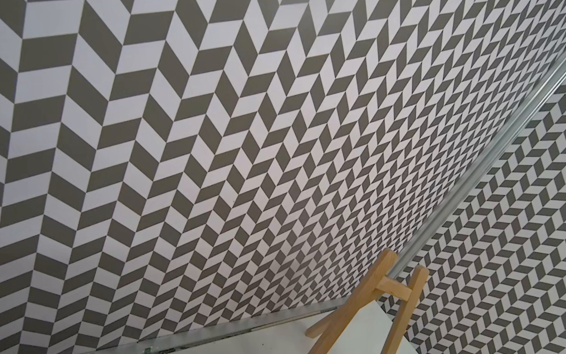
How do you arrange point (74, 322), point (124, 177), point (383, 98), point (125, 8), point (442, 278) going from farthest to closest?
1. point (442, 278)
2. point (383, 98)
3. point (74, 322)
4. point (124, 177)
5. point (125, 8)

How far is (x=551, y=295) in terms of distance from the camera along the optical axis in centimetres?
63.4

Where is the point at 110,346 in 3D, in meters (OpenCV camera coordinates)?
(-0.233, 0.216, 0.400)

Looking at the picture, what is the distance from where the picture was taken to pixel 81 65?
224mm

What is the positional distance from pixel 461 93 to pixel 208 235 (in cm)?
47.0

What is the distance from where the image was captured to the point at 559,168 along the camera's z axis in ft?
2.171

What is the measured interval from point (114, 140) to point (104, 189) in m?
0.047

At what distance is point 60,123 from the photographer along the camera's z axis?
0.236 m

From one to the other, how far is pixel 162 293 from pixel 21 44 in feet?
0.982

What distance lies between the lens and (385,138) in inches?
19.54

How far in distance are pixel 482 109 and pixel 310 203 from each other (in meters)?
0.412

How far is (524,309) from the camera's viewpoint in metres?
0.661

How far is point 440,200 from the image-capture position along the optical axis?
812mm

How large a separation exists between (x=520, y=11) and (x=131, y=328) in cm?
71.2

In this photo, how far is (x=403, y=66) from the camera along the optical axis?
41.7 cm

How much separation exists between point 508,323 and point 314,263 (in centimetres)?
49.1

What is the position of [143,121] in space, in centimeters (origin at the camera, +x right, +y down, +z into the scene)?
(-11.6, -4.1, 26.9)

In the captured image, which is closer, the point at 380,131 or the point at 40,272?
the point at 40,272

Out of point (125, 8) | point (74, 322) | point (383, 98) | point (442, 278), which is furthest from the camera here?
point (442, 278)

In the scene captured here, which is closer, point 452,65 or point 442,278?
point 452,65

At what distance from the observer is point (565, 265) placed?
0.626 m

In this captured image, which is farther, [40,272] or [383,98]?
[383,98]

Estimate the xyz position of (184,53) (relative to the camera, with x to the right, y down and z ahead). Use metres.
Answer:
(-0.076, -0.088, 0.259)
